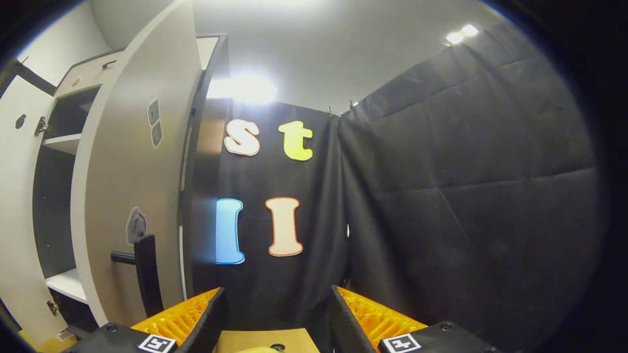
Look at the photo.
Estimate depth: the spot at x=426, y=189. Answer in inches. Depth: 22.3in.
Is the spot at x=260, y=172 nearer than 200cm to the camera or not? yes
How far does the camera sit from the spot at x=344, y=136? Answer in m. The depth is 1.073m.
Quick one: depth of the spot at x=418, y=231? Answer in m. That's 0.560m.
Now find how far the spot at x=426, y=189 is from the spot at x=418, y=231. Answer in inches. Roughly 5.6in in a straight line.
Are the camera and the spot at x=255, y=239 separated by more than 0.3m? yes
